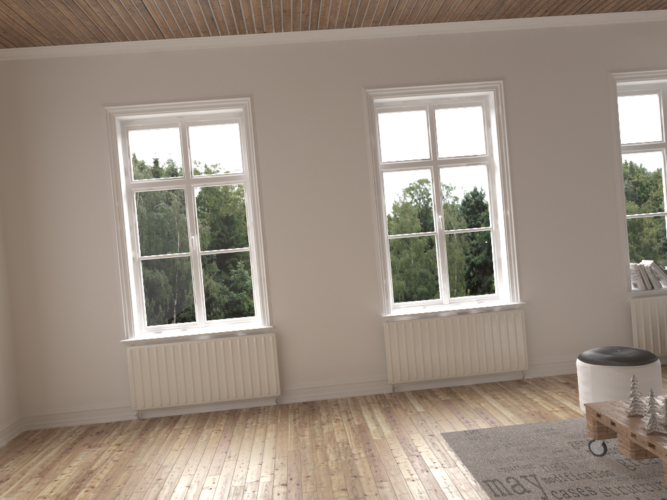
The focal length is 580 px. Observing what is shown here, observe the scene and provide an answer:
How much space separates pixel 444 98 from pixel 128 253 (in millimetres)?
3053

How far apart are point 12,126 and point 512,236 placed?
168 inches

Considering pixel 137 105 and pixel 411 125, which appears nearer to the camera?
pixel 137 105

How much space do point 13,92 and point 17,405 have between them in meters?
2.55

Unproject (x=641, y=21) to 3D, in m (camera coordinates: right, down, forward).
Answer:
(2.70, -2.01, 5.06)

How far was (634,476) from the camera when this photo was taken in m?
2.98

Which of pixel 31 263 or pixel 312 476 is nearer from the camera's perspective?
pixel 312 476

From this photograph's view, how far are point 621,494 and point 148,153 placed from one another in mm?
4220

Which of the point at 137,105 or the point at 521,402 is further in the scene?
the point at 137,105

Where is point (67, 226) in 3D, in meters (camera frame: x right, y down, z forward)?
(-2.19, -0.19, 4.74)

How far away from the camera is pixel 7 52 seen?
15.2ft

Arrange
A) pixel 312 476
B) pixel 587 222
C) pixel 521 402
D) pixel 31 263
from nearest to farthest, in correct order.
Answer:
pixel 312 476
pixel 521 402
pixel 31 263
pixel 587 222

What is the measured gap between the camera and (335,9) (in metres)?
4.39

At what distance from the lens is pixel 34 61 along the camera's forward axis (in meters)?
4.71

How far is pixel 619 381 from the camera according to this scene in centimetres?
370

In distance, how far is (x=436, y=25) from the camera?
4.88 m

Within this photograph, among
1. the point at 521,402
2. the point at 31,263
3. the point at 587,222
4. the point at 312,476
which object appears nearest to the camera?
the point at 312,476

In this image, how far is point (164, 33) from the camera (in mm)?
4582

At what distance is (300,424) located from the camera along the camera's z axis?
428 centimetres

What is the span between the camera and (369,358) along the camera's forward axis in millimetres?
4939

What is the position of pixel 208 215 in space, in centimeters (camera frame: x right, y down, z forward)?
(-109, -30, 503)

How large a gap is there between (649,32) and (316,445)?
449 centimetres

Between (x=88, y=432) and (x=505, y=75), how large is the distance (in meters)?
4.53
